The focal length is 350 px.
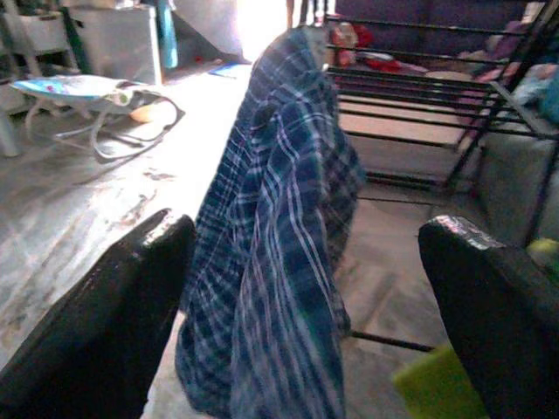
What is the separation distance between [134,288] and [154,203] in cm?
129.4

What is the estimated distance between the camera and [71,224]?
1.172 metres

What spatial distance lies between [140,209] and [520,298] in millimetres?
1312

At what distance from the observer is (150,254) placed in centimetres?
7.2

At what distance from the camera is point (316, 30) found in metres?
0.230

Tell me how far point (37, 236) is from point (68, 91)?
0.608 meters

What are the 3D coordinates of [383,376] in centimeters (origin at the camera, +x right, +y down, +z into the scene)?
(24.1, 39.7, 81.4)

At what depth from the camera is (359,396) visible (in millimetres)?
780

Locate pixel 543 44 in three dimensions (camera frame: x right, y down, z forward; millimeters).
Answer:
(617, -378, 823)

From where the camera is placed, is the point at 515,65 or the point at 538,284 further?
the point at 515,65

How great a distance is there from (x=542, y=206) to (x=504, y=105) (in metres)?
0.358

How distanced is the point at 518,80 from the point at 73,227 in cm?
138.3

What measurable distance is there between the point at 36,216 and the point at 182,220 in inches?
54.01

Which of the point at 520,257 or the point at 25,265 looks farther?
the point at 25,265

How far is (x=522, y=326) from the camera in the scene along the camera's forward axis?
6.3cm

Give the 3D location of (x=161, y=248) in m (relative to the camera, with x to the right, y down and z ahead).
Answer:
(-0.026, 0.009, 0.076)

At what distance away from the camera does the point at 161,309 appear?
0.078 metres

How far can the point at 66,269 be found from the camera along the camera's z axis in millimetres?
1013

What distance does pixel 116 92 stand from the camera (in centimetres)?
143.5

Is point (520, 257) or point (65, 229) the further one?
point (65, 229)

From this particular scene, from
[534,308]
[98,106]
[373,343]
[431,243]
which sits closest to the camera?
[534,308]

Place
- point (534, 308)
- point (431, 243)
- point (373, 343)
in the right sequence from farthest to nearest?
point (373, 343)
point (431, 243)
point (534, 308)

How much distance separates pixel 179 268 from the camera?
0.288ft
